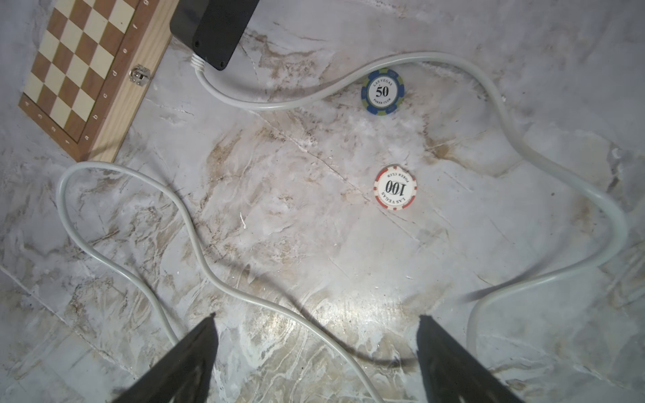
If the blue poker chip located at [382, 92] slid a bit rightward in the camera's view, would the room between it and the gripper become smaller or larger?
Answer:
larger
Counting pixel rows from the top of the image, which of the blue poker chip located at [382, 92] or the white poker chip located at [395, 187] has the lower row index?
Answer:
the blue poker chip
